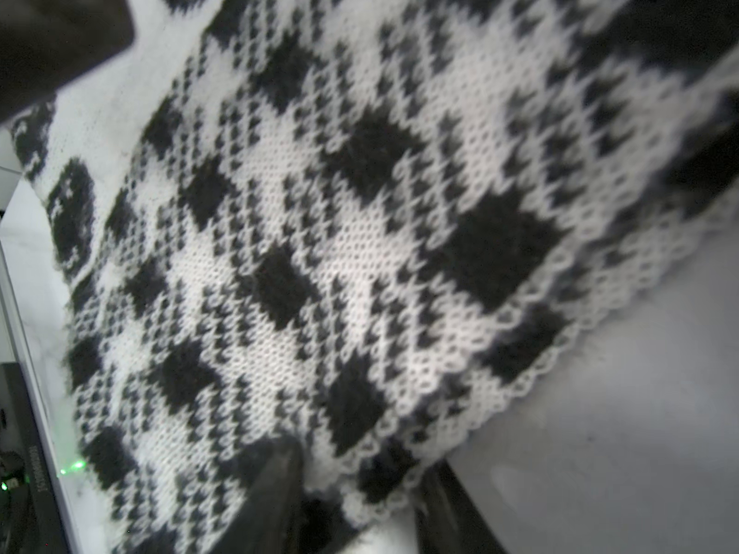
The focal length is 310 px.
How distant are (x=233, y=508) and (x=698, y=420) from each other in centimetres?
13.1

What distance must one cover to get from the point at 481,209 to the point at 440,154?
17 mm

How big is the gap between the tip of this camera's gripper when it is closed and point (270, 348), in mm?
42

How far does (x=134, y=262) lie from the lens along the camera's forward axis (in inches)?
5.37

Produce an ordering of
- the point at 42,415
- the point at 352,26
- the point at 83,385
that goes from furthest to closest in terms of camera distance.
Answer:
the point at 42,415 → the point at 83,385 → the point at 352,26

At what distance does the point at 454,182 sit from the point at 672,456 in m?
0.083

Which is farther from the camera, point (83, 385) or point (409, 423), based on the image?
point (83, 385)

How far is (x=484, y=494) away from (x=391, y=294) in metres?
0.064

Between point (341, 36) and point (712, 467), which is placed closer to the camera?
point (712, 467)

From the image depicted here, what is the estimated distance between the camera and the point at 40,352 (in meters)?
0.233

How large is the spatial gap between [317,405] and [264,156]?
78 mm

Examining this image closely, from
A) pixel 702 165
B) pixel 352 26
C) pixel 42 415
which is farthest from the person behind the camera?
pixel 42 415

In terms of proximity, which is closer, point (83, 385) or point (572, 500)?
point (572, 500)

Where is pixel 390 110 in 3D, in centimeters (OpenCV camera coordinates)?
(0.6, -4.4, 8.8)

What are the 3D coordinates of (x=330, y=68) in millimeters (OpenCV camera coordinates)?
(-13, -62, 98)

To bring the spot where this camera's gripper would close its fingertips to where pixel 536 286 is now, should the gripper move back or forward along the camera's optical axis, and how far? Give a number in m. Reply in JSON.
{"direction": "back", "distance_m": 0.023}

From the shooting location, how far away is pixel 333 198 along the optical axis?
0.094 m

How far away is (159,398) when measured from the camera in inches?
4.76

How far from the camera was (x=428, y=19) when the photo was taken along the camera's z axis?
0.087 metres

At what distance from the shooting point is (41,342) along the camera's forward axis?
0.234 meters

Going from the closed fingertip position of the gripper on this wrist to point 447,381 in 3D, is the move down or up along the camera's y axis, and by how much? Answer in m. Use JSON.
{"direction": "up", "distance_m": 0.026}

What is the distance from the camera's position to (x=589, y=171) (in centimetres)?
7.0

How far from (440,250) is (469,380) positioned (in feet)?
0.102

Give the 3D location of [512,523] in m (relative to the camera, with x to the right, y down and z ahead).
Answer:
(0.041, 0.066, 0.089)

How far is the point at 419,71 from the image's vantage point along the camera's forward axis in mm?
86

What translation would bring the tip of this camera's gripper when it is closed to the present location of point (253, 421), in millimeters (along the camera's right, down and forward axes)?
(-35, -8, 3)

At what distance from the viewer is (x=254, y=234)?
105 mm
